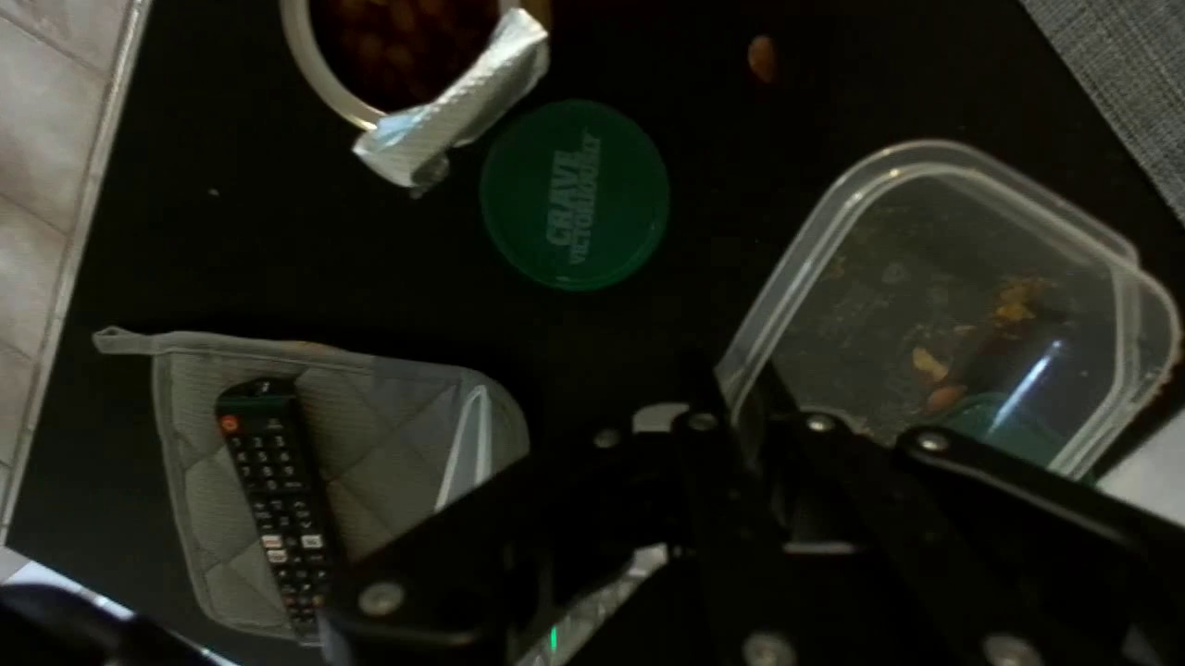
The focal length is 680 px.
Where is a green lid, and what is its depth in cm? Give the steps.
Location: (574, 177)
Endpoints: (533, 112), (617, 280)
Span in pixels = √((617 - 533)² + (280 - 112)²) = 188 px
True span ≈ 8.6 cm
Distance = focal length × true span / span in pixels = 680 × 8.6 / 188 = 31.1 cm
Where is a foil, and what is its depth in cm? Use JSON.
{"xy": [401, 149], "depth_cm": 23.1}
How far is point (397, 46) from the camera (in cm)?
26.0
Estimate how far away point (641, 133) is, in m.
0.301
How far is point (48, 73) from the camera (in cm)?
112.6
